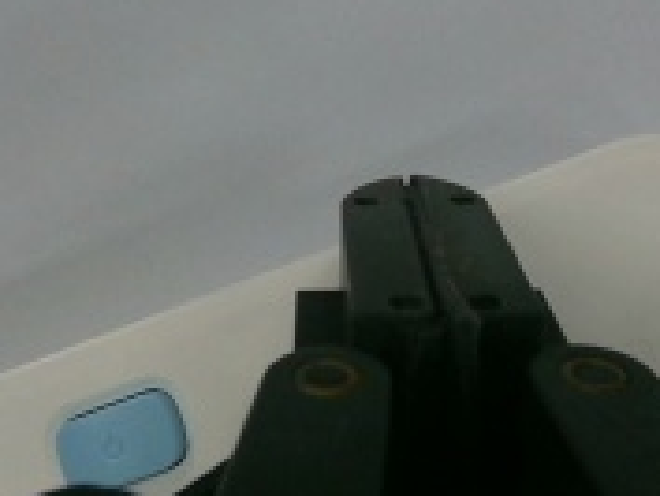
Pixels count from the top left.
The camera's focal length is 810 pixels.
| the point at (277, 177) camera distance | 14.9 centimeters |
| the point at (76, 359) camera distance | 12.0 centimeters |
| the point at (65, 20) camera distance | 15.6 centimeters |
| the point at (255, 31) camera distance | 15.1 centimeters |
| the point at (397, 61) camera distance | 14.7 centimeters |
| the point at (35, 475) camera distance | 12.0 centimeters |
